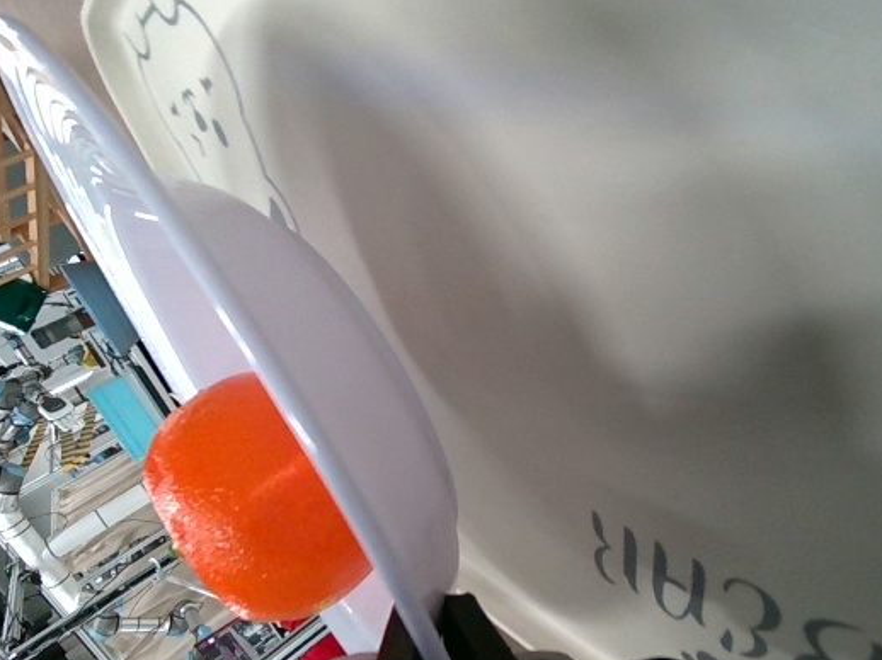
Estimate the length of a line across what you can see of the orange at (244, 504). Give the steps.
Actual size ≈ 6.6 cm
Edges: (182, 405), (312, 613)
Size in pixels = √((312 − 182)² + (613 − 405)²) = 245 px
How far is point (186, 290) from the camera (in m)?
0.212
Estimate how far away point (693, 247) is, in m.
0.105
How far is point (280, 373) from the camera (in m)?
0.104
